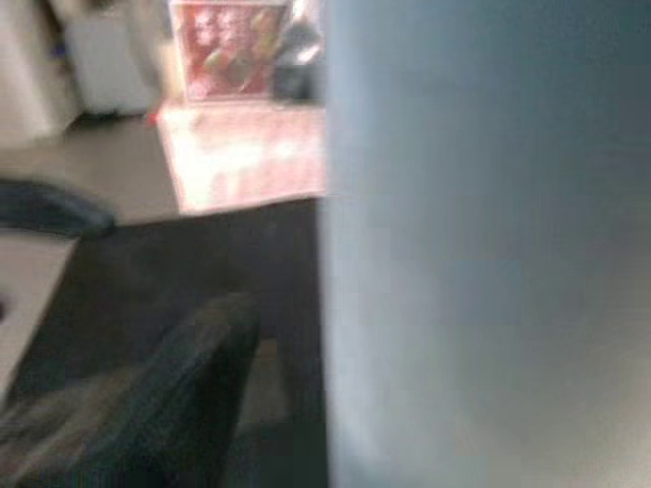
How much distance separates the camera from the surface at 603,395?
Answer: 65mm.
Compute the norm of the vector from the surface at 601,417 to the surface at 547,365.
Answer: 15mm.
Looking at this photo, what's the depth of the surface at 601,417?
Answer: 66mm.
